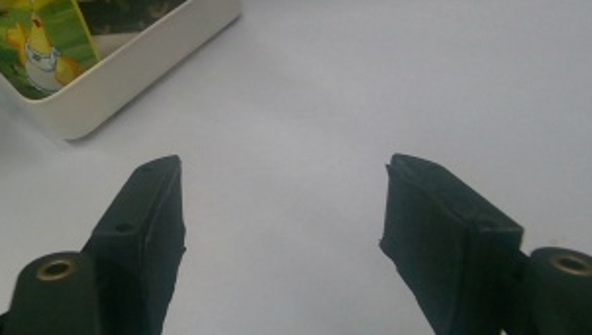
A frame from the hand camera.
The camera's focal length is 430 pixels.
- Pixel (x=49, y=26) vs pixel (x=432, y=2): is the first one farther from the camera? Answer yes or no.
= no
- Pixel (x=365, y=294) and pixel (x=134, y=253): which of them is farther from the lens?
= pixel (x=365, y=294)
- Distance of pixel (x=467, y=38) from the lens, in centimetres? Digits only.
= 33.7
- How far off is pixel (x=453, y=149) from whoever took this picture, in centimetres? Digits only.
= 27.3
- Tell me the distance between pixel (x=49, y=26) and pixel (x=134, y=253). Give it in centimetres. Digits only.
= 28.8
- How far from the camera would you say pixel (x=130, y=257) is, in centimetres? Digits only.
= 6.8
